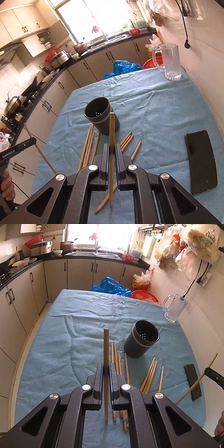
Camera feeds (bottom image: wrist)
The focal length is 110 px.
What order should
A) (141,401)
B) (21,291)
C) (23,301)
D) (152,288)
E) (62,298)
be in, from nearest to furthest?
(141,401) → (62,298) → (21,291) → (23,301) → (152,288)

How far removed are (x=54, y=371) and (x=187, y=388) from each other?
1.544 ft

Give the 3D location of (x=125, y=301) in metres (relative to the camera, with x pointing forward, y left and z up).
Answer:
(0.543, -0.071, 0.181)

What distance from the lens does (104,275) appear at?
4.123 ft

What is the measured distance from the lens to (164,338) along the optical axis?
0.436m

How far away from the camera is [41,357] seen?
10.25 inches

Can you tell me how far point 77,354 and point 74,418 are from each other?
0.887ft

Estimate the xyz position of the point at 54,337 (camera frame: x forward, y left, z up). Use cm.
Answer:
(31.5, 18.9, -0.6)

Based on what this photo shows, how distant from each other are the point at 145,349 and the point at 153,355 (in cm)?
9.8

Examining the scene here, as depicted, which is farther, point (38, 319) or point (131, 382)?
point (38, 319)

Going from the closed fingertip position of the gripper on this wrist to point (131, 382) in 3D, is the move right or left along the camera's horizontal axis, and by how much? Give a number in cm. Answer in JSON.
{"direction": "right", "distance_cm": 6.4}

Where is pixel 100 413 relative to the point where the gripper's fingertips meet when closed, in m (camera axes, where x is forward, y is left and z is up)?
(0.081, 0.018, -0.153)

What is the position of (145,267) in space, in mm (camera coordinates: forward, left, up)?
(1173, -468, 922)

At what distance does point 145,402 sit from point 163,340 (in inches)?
16.22

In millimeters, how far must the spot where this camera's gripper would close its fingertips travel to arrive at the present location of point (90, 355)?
191

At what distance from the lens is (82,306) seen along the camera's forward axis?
44.8 centimetres

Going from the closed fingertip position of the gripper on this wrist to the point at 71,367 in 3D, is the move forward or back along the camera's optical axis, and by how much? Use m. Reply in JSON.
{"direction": "forward", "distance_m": 0.141}

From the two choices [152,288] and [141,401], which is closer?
[141,401]

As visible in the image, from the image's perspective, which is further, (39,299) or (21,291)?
(39,299)

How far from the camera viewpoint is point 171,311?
509mm

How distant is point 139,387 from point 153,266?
1.340 metres

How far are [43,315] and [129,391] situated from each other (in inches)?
63.99

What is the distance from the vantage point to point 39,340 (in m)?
0.292

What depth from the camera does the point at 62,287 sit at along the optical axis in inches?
52.46

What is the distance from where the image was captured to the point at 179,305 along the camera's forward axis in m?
0.460

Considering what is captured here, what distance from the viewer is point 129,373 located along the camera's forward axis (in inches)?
11.87

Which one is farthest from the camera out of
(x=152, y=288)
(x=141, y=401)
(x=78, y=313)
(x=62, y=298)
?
(x=152, y=288)
